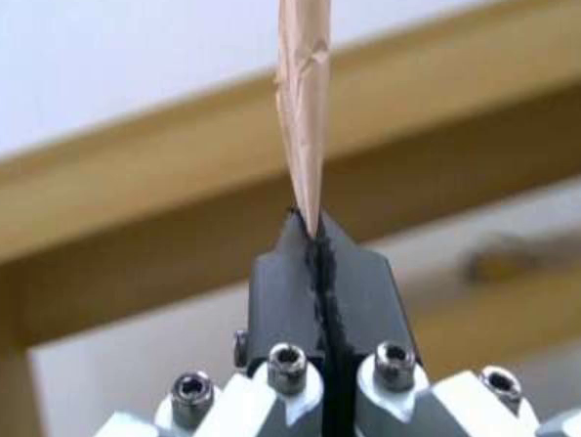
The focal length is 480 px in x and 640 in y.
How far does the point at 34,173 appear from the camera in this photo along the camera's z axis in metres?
0.603

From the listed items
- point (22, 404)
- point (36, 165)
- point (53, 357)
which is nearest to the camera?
point (36, 165)

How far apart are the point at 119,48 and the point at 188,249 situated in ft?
1.821

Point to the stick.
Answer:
(305,38)

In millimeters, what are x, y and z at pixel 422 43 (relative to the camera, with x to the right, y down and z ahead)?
(167, -167, 619)

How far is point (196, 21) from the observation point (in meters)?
1.268

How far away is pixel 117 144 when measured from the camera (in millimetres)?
606

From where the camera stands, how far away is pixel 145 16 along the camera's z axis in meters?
1.261

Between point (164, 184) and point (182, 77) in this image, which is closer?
point (164, 184)

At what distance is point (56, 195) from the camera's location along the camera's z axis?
1.981 feet

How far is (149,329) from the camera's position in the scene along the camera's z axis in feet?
4.020

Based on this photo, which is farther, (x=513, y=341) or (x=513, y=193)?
(x=513, y=193)

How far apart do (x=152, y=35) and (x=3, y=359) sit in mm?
719

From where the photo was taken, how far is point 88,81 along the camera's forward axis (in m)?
1.257

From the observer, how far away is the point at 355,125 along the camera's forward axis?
61.6 centimetres

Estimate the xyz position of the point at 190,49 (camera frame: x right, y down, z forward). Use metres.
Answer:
(-0.269, -0.338, 1.268)

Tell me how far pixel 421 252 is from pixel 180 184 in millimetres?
780

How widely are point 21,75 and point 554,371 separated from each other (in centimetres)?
154.6
